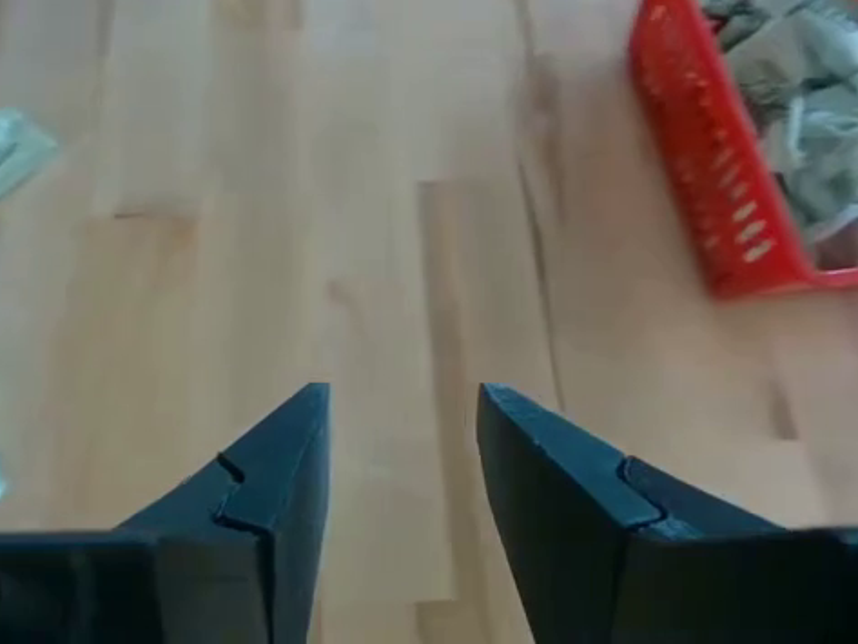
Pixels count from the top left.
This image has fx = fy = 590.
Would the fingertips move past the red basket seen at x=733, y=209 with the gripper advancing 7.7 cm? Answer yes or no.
No

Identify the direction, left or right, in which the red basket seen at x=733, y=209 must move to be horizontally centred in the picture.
Left

